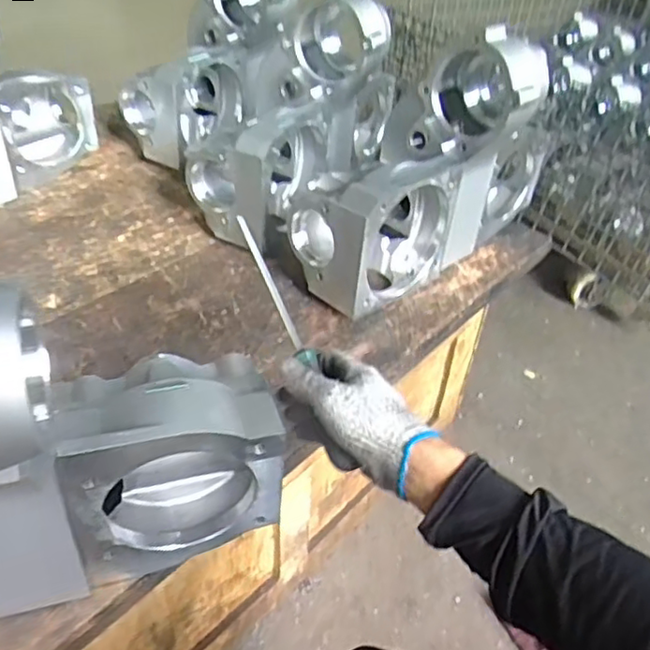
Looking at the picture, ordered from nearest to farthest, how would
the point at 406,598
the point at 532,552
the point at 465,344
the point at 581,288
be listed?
the point at 532,552 → the point at 406,598 → the point at 465,344 → the point at 581,288

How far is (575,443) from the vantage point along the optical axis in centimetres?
138.5

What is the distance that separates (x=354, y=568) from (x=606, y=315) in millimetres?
1146

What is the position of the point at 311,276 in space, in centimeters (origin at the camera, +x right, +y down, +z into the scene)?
(-1.9, -6.6, 86.4)

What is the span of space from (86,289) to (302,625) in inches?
25.40

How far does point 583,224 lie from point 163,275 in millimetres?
1307

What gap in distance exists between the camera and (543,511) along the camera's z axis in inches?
16.20

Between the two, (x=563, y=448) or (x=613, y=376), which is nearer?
(x=563, y=448)

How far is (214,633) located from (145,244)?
0.60 meters

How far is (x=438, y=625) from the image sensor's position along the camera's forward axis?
107.0 cm

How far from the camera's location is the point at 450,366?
4.172 feet

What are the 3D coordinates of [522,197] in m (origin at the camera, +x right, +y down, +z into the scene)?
(0.335, -0.217, 1.073)

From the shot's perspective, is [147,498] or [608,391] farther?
[608,391]

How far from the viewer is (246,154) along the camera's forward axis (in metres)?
0.84

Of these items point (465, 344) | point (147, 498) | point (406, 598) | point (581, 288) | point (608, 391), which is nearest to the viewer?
point (147, 498)

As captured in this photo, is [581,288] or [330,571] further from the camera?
[581,288]

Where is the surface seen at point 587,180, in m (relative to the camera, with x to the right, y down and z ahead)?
(0.738, -0.406, 1.772)

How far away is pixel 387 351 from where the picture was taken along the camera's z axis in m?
0.80

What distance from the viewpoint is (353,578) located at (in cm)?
110.7

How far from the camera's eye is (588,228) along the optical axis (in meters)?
1.75

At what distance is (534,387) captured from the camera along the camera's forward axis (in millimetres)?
1557

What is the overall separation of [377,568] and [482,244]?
0.60m

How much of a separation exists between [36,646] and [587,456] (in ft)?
3.77
